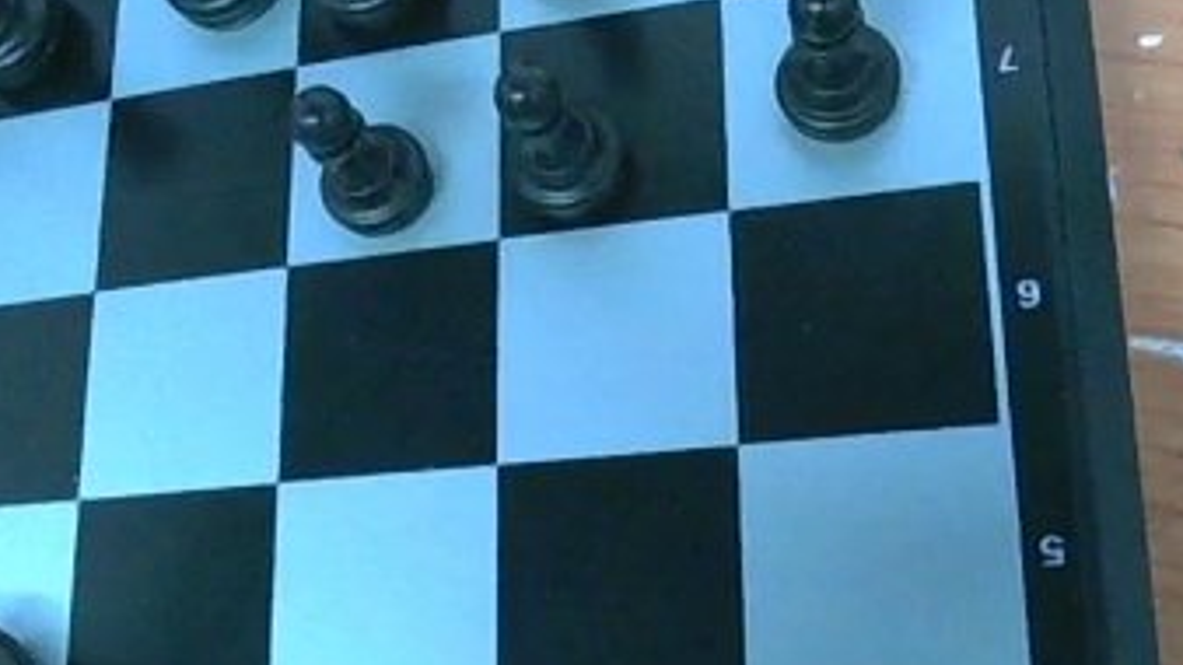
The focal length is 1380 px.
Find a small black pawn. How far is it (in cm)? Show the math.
Location: (838, 75)
Edges: (782, 57), (897, 57)
Apparent size = 897 - 782 = 115 px
Real size ≈ 1.5 cm
Distance = focal length × real size / apparent size = 1380 × 1.5 / 115 = 18.0 cm
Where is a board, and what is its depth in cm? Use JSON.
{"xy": [614, 621], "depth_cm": 17.0}
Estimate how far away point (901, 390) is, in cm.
16.7
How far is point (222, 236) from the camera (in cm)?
19.8
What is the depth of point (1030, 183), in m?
0.17
